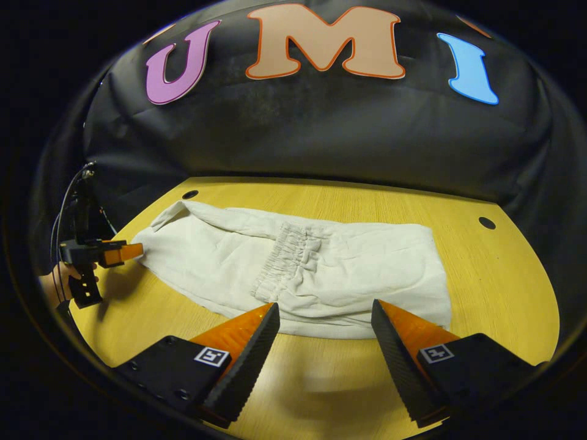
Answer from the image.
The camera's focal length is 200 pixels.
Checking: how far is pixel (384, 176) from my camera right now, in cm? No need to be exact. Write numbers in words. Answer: Forty-eight centimetres.
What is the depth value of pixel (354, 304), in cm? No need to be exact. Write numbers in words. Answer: Nineteen centimetres.
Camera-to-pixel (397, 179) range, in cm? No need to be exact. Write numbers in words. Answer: Forty-seven centimetres.
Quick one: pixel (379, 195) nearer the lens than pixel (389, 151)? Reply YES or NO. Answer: NO.
